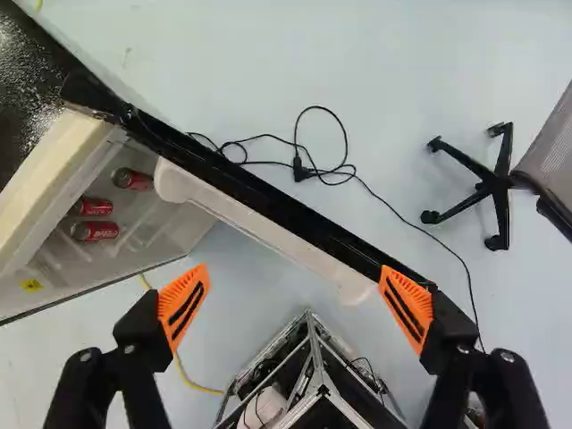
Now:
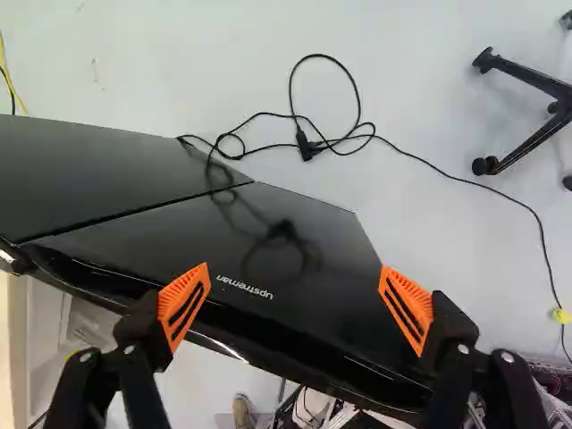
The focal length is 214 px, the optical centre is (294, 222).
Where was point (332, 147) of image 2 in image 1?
[321, 175]
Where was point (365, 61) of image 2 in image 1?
[355, 122]
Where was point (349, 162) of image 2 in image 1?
[332, 191]
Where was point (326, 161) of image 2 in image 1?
[314, 185]
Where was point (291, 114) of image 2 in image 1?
[293, 142]
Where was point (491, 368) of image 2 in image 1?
on the gripper
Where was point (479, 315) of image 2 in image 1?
hidden
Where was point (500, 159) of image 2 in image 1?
[441, 213]
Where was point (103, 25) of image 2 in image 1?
[150, 27]
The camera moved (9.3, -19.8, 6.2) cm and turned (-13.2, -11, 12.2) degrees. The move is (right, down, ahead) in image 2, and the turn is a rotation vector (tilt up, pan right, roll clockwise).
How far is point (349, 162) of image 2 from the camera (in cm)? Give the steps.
Same point in image 1: (332, 191)
Lens distortion: small
Corrected for the turn = (332, 191) rotated by (13.2, 11, -12.2) degrees = (366, 122)
Disparity in y = 122 - 162 = -40 px
Pixels from centre = 122 - 222 = -100 px
Depth = (focal length · move down - pixels from centre · move ahead) / disparity = (214 · (-19.8) - (-100) · 6.2) / (-40) = (-4237.2 - (-620)) / (-40) = -3617.2 / (-40) = 90.4 cm
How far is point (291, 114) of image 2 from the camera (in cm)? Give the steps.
Same point in image 1: (293, 142)
Lens distortion: small
Corrected for the turn = (293, 142) rotated by (13.2, 11, -12.2) degrees = (312, 76)
Disparity in y = 76 - 114 = -38 px
Pixels from centre = 76 - 222 = -146 px
Depth = (focal length · move down - pixels from centre · move ahead) / disparity = (214 · (-19.8) - (-146) · 6.2) / (-38) = (-4237.2 - (-905.2)) / (-38) = -3332 / (-38) = 87.7 cm
